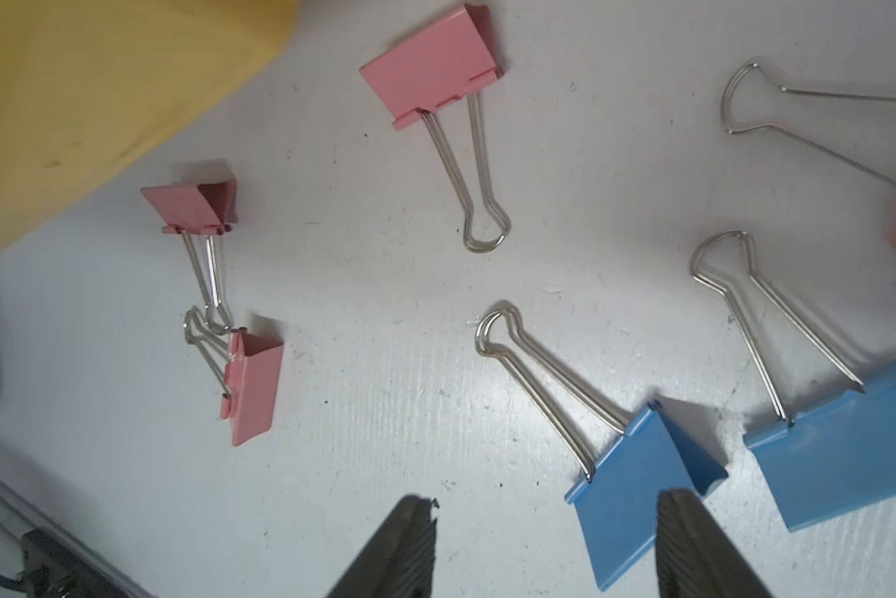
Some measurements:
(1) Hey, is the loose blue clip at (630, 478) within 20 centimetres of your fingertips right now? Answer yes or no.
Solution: yes
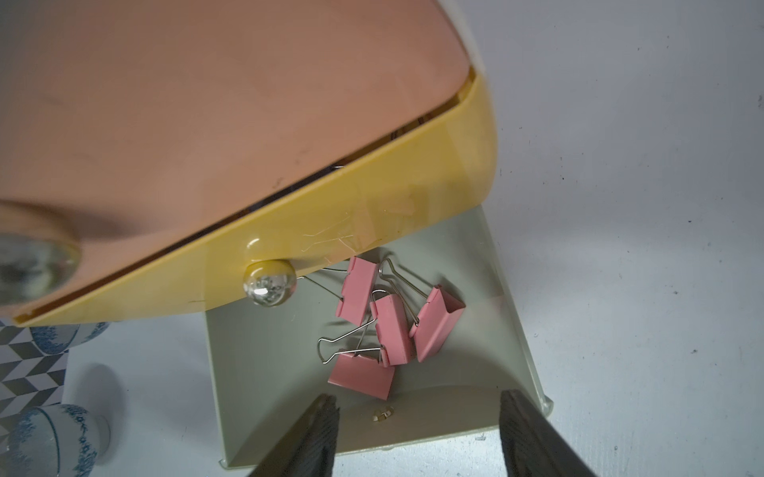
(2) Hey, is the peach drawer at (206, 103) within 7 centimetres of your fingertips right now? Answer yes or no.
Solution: no
